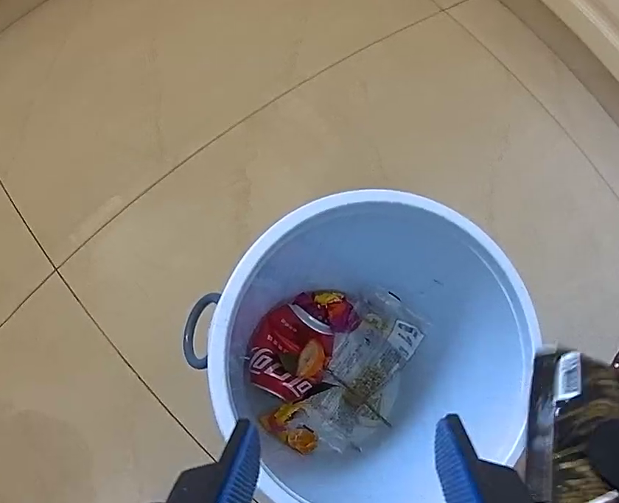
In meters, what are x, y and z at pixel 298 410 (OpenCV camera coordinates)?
(-0.013, 0.174, 0.478)

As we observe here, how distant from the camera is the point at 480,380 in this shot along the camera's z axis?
36.8cm

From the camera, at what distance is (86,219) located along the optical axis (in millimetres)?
544

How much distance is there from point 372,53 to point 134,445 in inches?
26.26

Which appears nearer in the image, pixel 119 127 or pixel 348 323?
pixel 348 323

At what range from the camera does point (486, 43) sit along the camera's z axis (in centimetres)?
75.0

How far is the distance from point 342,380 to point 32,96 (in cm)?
62.0

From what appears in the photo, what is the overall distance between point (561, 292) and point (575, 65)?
0.49 m

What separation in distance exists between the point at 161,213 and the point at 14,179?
0.24 m

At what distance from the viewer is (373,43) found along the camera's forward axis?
2.291 ft

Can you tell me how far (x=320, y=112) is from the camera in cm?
63.9

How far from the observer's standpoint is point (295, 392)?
474 millimetres

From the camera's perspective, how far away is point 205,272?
548 millimetres

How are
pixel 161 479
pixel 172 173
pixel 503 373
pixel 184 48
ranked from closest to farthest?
pixel 503 373
pixel 161 479
pixel 172 173
pixel 184 48

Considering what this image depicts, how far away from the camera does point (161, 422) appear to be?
0.49 metres

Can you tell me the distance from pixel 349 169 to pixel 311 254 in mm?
265

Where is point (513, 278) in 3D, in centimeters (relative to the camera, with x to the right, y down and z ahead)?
(15.3, 1.7, 31.6)

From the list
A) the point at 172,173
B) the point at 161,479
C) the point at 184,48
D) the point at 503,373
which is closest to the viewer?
the point at 503,373

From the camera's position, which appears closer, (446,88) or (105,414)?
(105,414)

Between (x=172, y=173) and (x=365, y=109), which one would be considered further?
(x=365, y=109)

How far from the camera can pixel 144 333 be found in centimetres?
51.4

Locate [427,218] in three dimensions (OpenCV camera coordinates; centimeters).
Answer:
(8.7, -2.6, 32.9)

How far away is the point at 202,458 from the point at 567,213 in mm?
661
